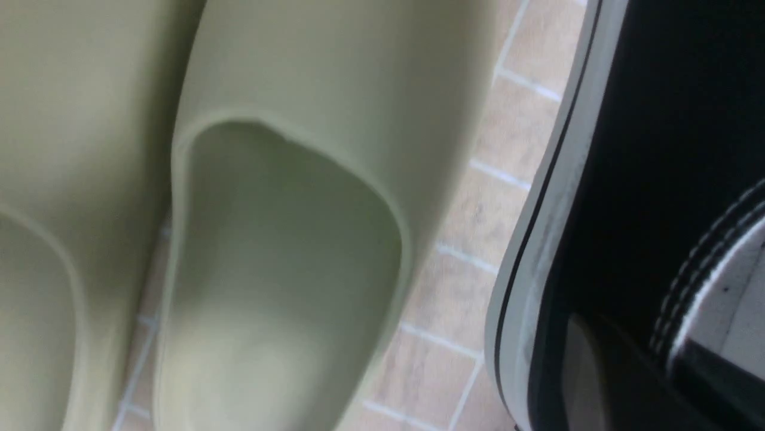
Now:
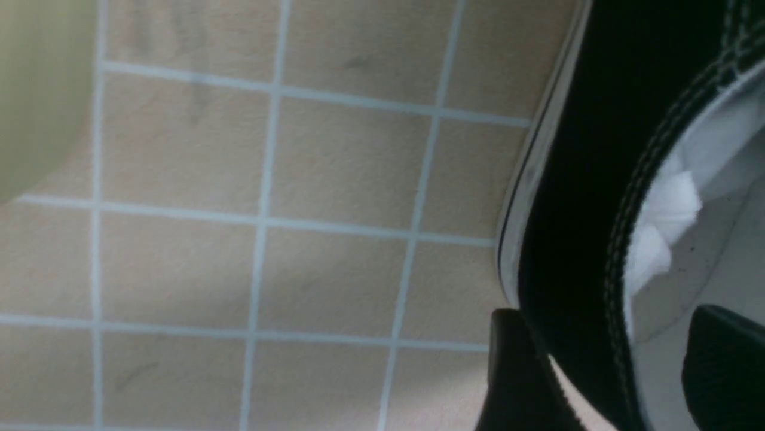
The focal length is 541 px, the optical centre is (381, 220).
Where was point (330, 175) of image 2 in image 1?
out of view
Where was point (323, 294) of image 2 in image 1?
out of view
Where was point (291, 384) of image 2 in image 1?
out of view
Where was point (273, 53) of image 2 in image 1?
[458, 406]
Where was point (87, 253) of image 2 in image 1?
out of view
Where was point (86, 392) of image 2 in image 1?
out of view
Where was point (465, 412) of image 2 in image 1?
out of view
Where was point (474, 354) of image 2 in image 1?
out of view
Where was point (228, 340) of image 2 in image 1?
out of view
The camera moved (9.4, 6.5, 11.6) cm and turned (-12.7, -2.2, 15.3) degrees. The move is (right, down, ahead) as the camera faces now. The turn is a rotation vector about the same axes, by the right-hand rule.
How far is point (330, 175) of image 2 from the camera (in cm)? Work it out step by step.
In image 1: out of view, so can't triangulate
Depth by eye ≈ 17.0 cm
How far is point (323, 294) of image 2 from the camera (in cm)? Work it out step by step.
In image 1: out of view, so can't triangulate
Depth by eye ≈ 18.3 cm
